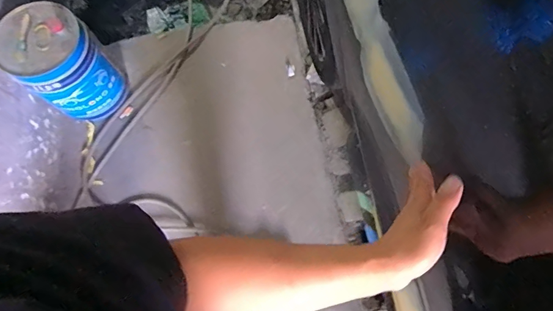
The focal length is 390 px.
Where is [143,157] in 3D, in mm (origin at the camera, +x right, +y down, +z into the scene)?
(-489, 5, 1495)

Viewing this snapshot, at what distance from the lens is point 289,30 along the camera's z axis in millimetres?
1550

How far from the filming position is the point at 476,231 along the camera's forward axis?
0.43 meters

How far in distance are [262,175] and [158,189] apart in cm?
38.0

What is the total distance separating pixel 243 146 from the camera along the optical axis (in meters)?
1.51

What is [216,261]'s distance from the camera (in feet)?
1.23

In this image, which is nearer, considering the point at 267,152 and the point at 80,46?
the point at 80,46

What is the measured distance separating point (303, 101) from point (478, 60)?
3.684ft

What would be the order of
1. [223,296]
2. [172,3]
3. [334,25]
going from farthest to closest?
[172,3], [334,25], [223,296]

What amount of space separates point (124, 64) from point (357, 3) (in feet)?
3.84

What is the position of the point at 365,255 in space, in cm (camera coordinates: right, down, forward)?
(8.6, 9.7, 37.5)

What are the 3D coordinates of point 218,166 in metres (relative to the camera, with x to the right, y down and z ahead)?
(-0.216, 0.042, 1.499)

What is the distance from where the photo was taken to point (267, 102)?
1532mm

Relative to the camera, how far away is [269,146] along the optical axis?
1.50m

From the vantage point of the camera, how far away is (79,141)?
5.232ft

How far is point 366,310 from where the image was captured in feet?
4.23

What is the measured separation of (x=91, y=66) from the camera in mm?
1300

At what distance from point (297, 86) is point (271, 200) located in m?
0.46

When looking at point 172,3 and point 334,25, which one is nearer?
point 334,25

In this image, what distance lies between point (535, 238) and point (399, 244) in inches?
6.56

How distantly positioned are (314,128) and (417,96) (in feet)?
3.37

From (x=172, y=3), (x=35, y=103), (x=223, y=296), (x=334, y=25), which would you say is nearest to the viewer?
(x=223, y=296)

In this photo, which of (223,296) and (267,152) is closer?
(223,296)
